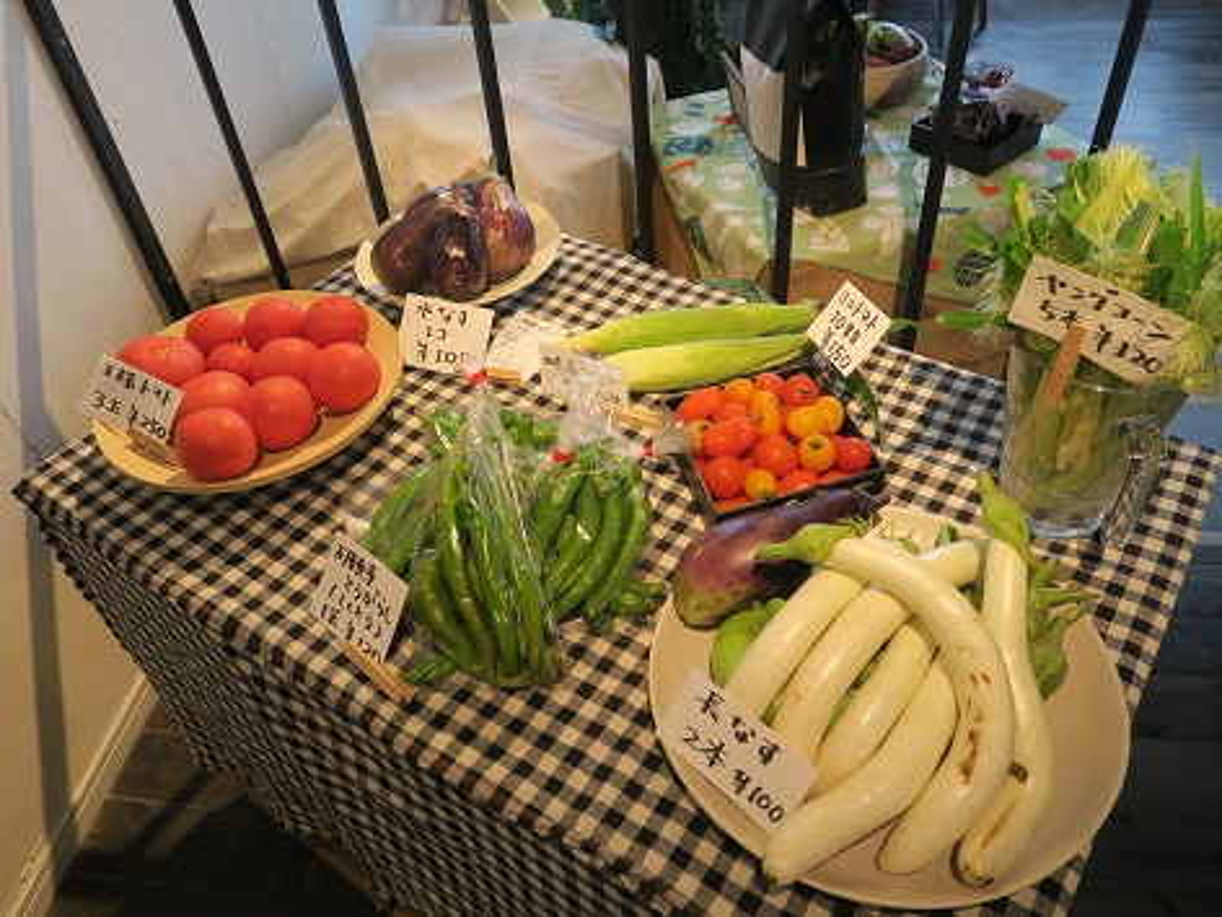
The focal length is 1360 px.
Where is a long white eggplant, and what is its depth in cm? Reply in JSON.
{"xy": [1029, 731], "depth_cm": 86.6}
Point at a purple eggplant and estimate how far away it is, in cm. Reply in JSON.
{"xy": [736, 560], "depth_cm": 98.6}
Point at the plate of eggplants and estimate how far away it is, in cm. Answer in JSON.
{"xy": [459, 244], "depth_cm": 128.6}
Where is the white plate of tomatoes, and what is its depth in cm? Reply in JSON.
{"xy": [270, 382], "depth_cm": 113.1}
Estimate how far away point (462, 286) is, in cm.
130.2
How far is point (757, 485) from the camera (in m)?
1.086
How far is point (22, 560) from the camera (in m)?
1.499
